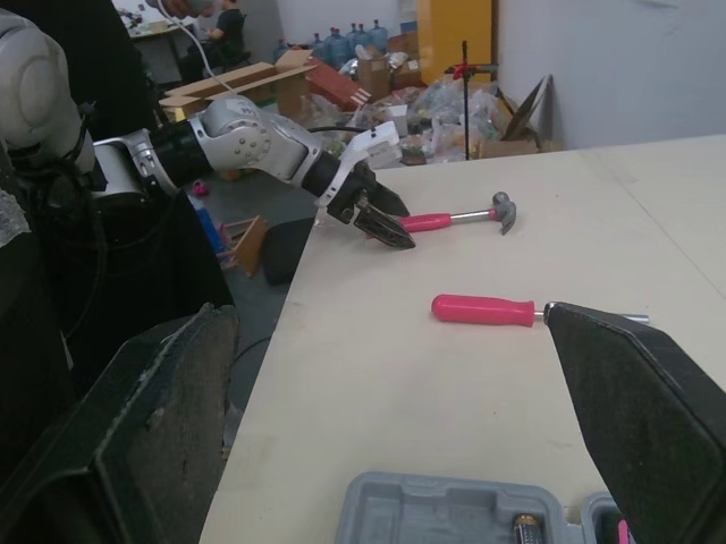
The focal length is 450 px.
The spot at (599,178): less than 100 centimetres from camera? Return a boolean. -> True
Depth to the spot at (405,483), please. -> 25.6 centimetres
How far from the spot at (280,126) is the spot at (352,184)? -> 9.4 centimetres
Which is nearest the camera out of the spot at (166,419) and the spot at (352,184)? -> The spot at (166,419)
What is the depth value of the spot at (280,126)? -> 45.1 centimetres
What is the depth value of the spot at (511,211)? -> 50.2 centimetres
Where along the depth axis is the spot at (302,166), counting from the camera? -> 46.7 centimetres
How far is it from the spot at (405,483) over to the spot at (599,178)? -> 49.9 centimetres
